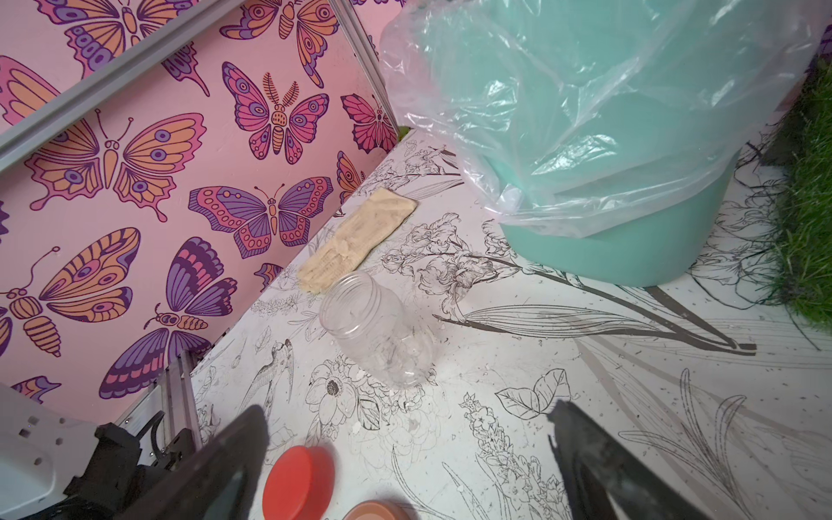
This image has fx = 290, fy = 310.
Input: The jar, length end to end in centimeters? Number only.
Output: 13.9
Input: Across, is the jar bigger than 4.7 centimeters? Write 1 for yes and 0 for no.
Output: 1
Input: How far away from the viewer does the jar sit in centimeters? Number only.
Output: 27.2
